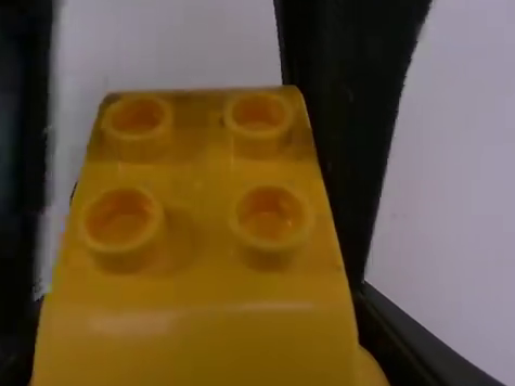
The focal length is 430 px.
[INFO] required vertical TCP shift to the assembly near 192,244, wrist frame (m; positive means down): -0.033
[INFO] the assembly near 192,244 range from camera (m): 0.062
